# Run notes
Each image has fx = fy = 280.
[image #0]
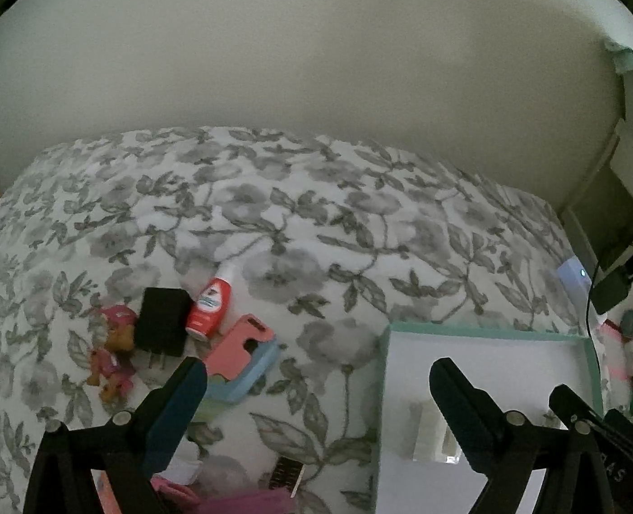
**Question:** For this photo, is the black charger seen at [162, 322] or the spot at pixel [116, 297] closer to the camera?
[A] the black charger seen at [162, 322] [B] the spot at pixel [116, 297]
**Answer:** A

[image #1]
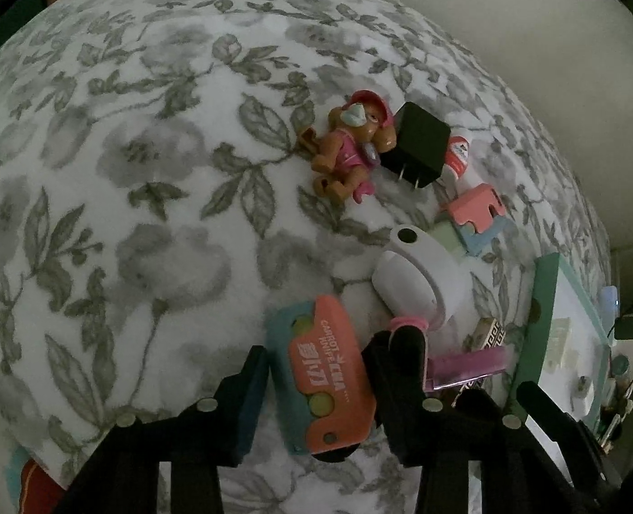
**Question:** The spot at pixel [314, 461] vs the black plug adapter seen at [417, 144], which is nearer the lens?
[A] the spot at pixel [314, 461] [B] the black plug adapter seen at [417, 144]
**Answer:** A

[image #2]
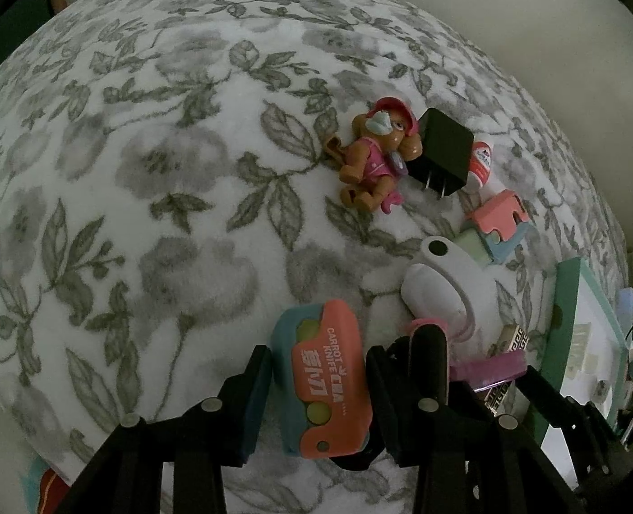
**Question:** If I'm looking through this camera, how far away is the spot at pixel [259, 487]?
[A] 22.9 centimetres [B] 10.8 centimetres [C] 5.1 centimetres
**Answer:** B

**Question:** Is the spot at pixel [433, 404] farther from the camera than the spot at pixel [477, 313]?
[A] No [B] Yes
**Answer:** A

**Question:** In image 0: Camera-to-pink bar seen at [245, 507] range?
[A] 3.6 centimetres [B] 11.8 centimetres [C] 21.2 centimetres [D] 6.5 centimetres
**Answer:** B

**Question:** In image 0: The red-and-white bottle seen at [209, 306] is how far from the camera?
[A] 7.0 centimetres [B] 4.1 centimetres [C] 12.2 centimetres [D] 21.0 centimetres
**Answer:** D

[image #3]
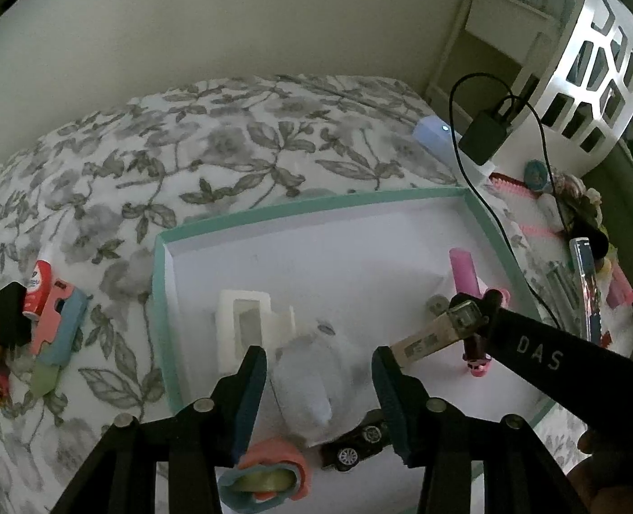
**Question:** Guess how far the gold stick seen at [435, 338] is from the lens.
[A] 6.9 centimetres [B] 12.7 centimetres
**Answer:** B

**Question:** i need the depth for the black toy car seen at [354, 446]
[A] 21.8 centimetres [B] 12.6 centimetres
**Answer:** B

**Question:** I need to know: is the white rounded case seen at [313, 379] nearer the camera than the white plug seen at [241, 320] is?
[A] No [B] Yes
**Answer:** B

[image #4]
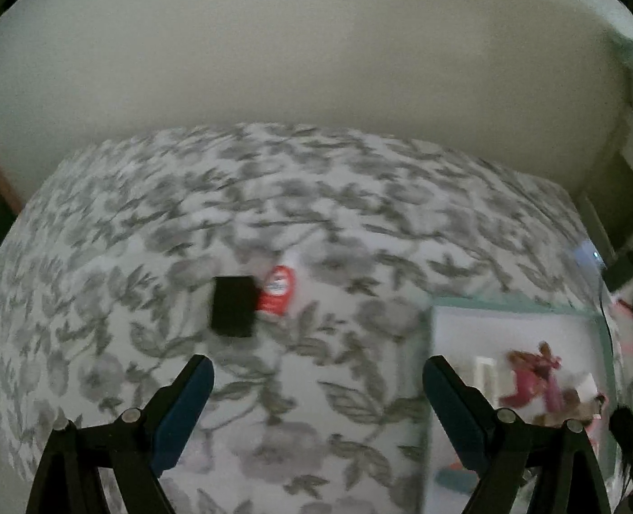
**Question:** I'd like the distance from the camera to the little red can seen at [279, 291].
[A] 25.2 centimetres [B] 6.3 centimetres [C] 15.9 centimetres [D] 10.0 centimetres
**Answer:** A

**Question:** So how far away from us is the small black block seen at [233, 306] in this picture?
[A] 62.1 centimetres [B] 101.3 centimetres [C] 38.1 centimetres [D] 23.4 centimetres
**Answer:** D

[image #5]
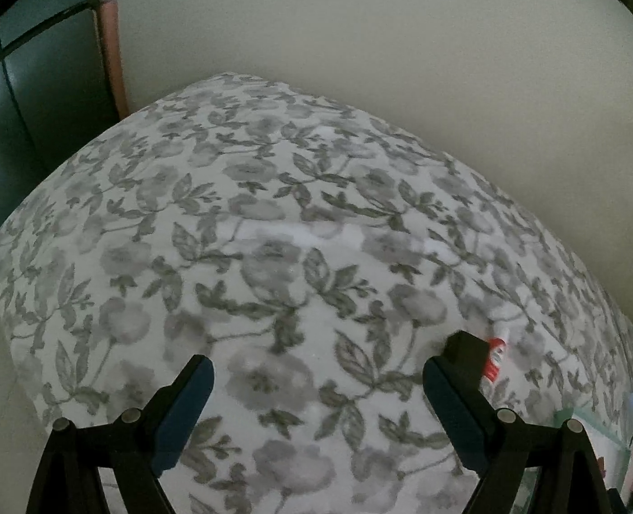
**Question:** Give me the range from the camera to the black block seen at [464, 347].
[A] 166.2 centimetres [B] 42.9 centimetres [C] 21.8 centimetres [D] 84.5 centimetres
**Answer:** C

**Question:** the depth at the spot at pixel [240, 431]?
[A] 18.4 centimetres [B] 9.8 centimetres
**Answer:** A

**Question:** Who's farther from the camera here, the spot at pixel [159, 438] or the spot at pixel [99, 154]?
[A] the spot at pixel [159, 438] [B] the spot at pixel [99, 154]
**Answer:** B

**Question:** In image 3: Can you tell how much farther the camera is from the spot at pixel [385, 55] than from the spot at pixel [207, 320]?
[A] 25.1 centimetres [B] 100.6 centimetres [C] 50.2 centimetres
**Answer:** A

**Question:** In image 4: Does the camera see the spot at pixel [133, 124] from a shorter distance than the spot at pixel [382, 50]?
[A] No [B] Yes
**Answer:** A

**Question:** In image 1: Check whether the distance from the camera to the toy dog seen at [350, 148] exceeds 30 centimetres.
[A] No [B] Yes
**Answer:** A

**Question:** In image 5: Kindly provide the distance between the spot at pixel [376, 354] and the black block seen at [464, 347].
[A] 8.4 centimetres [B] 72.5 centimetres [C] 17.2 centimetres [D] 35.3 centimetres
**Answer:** A

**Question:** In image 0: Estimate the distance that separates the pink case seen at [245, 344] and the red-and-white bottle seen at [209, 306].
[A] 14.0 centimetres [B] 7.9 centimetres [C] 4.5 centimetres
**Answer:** C

